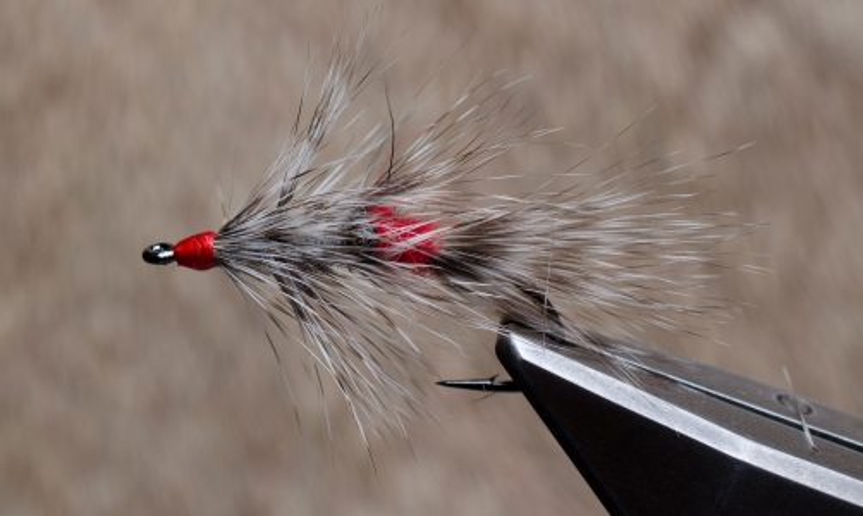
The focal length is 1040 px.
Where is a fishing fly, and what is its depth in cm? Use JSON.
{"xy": [447, 241], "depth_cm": 7.2}
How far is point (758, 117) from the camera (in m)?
0.09
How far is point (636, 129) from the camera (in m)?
0.09
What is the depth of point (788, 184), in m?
0.09
